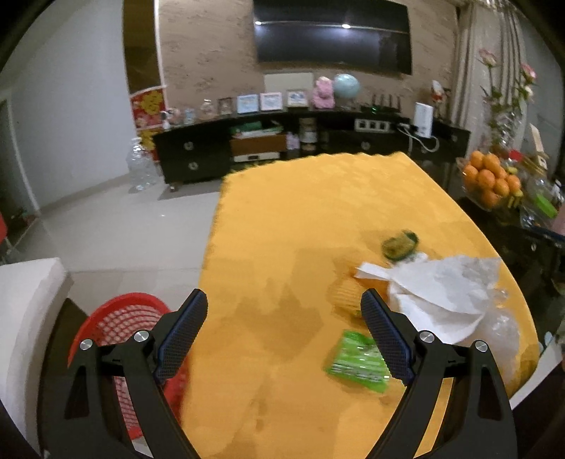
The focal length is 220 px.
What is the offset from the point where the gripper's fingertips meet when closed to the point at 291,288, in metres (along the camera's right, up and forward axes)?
(0.010, -0.031, 0.131)

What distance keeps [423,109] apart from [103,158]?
2.75 m

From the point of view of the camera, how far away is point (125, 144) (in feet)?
4.85

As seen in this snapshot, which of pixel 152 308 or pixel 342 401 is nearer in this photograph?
pixel 342 401

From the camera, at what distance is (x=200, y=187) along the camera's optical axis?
1382 mm

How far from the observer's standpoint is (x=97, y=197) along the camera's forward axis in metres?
1.54

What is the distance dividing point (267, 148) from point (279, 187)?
966mm

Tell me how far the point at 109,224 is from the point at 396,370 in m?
1.67

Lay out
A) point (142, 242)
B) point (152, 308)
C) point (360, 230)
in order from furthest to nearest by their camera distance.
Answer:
point (142, 242) → point (360, 230) → point (152, 308)

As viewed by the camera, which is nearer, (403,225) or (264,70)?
(403,225)

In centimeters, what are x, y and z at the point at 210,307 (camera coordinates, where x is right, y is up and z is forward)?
(-8.8, -8.7, 24.4)

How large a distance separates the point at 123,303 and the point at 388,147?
150.0cm

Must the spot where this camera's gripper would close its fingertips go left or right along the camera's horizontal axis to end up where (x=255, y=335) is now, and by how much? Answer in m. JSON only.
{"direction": "left", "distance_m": 0.029}

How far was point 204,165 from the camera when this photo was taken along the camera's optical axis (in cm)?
129.0

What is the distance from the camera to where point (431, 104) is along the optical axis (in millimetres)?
1308

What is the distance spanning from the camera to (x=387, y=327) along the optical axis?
0.255 feet

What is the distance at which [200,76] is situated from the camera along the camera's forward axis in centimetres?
124.6

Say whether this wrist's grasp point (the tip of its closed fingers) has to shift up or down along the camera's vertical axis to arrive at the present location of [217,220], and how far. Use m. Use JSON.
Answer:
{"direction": "up", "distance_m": 0.062}

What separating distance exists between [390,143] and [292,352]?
1417 millimetres

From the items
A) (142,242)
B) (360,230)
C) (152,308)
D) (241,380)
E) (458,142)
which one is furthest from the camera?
(458,142)

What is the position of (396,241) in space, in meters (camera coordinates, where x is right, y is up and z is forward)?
(0.155, -0.009, 0.272)

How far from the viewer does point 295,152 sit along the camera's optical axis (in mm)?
1495

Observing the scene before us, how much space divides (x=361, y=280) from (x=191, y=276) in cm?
72.6

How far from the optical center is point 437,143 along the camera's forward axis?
1.18 meters

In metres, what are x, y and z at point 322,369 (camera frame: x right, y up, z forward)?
(0.038, -0.130, 0.180)

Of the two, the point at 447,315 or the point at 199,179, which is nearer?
the point at 447,315

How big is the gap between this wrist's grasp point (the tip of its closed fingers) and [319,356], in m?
0.11
